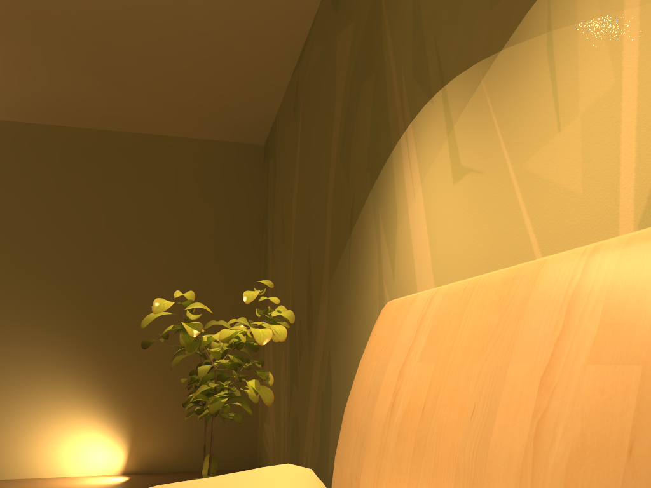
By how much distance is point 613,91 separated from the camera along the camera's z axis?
2.53 feet

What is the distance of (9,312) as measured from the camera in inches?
148

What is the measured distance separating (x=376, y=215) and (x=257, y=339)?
0.63 meters

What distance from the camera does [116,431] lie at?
12.4 ft

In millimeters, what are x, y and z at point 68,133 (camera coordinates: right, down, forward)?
(-1855, -802, 4077)

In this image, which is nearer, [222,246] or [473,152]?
[473,152]

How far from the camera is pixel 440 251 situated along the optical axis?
1.27 m

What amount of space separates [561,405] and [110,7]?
110 inches

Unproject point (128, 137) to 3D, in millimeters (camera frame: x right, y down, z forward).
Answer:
(-1461, -788, 4174)

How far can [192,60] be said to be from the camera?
10.4 ft

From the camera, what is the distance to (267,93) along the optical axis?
11.7ft

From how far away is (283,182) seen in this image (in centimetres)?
343

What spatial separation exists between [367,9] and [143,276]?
2.74 meters

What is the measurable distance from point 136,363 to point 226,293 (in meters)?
0.78

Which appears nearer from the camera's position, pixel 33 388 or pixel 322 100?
pixel 322 100

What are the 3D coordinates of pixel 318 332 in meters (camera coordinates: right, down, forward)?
(-0.03, 0.37, 2.36)

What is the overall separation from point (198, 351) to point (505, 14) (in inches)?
51.5

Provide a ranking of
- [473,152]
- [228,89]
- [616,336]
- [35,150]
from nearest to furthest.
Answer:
[616,336] < [473,152] < [228,89] < [35,150]

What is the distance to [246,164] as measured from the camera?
4.36 m

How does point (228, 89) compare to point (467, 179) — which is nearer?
point (467, 179)

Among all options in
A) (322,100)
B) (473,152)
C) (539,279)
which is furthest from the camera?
(322,100)

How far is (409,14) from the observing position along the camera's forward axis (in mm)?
1534

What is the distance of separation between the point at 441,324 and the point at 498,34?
560 mm
